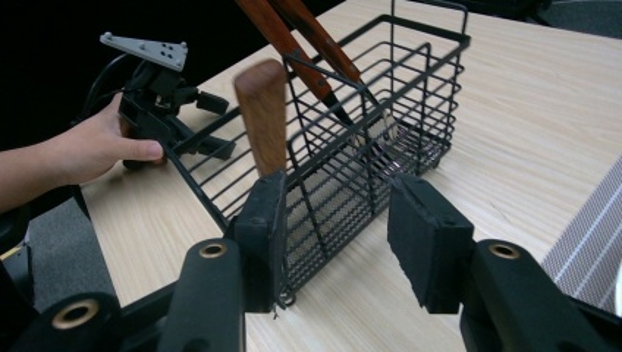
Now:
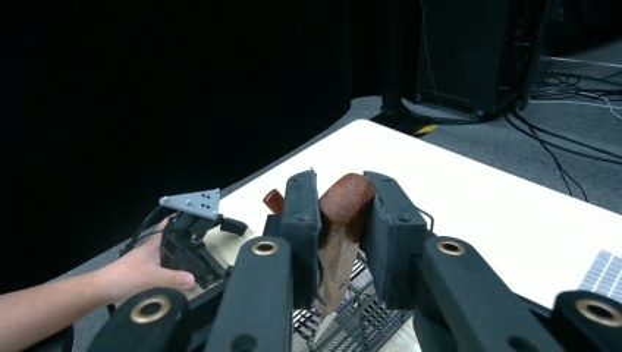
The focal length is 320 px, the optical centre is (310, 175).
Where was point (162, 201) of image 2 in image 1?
[103, 38]
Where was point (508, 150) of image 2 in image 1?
hidden
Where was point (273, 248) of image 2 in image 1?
on the gripper
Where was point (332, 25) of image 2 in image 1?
out of view
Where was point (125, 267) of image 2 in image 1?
[76, 137]
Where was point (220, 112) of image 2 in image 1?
[203, 16]
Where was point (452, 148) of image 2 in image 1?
hidden
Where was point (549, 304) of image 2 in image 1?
[602, 150]
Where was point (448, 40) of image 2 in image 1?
out of view
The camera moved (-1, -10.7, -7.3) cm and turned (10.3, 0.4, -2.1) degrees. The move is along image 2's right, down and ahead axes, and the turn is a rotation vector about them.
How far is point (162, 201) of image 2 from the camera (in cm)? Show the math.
Match in image 1: (103, 38)
Lens distortion: small
Without the rotation = (103, 38) rotated by (-10.3, -0.4, 2.1) degrees = (116, 94)
Disparity in y = 94 - 201 = -107 px
Pixels from centre = 94 - 175 = -81 px
Depth = (focal length · move down - pixels from centre · move ahead) / disparity = (320 · (-10.7) - (-81) · (-7.3)) / (-107) = (-3424 - 591.3) / (-107) = -4015.3 / (-107) = 37.5 cm
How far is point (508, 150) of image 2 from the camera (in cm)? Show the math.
Match in image 1: hidden, so can't triangulate
Depth ≈ 153.1 cm
